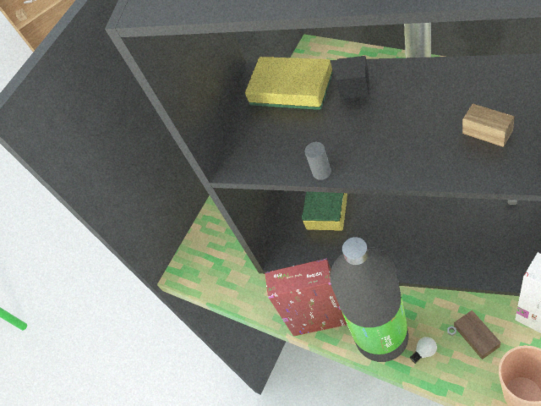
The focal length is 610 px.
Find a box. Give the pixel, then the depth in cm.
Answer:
(305, 297), 91.2 cm

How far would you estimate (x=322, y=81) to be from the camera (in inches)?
34.44

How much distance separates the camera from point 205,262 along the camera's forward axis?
1.158m

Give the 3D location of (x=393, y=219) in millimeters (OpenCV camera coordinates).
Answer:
(220, 29, 1090)

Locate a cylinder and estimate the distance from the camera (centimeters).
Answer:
[318, 161], 78.4 centimeters

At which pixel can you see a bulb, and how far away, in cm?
[423, 349], 94.1 cm

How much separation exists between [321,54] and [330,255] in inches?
20.22

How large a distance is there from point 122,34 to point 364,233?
23.76 inches

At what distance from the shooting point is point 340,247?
1.087 metres

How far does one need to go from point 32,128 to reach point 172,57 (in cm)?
22.0

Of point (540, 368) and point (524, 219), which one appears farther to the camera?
point (524, 219)

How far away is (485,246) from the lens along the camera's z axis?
1.019 metres

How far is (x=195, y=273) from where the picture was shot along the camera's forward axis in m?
1.150

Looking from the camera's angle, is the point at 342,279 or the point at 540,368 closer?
the point at 342,279

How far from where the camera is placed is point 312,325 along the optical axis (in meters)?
1.004

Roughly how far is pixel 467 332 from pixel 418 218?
8.77 inches

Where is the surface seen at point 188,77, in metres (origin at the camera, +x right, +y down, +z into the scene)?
(-0.106, -0.163, 0.790)

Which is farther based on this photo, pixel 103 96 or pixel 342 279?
pixel 103 96

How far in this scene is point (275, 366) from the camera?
180.7cm

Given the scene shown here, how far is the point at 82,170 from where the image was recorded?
90.9 centimetres

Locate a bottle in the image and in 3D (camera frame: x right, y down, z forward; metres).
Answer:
(370,300), at (0.128, 0.125, 0.779)
